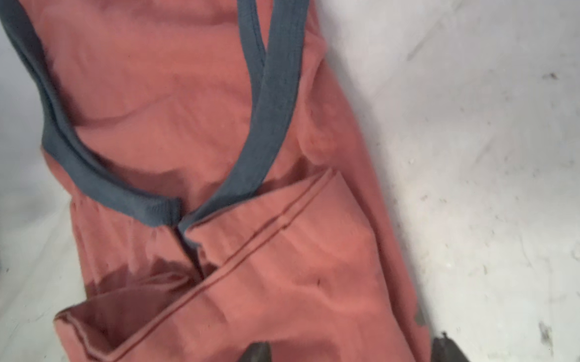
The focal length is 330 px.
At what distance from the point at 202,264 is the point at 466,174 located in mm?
153

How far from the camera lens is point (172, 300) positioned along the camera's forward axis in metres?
0.210

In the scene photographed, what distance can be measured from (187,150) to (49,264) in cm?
19.5

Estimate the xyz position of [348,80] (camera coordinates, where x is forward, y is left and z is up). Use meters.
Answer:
(0.166, -0.030, 0.048)

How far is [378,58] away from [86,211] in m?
0.225

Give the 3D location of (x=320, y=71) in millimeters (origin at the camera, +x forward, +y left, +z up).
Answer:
(162, -16, 50)

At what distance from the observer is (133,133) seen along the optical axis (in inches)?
9.34

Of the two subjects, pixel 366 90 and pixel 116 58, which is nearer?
pixel 366 90

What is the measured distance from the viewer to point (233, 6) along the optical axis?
0.647 ft

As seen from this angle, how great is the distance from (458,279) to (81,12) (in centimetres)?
28.8

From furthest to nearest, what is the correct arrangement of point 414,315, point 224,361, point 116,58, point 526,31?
point 116,58
point 224,361
point 414,315
point 526,31

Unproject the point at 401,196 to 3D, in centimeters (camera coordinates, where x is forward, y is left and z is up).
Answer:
(15.3, -5.4, -0.7)

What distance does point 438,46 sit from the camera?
0.140 m

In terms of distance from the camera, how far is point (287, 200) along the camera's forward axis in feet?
0.547

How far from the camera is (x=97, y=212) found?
10.26 inches

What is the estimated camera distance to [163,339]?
0.188 meters

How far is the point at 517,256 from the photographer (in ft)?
0.414

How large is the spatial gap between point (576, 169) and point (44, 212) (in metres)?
0.385

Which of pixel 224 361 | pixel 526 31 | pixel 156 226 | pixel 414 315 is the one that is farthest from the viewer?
pixel 156 226

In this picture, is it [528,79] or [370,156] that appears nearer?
[528,79]

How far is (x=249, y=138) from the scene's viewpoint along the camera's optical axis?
17.7 cm

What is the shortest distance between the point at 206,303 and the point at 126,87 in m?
0.149

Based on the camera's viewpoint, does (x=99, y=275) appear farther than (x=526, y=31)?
Yes
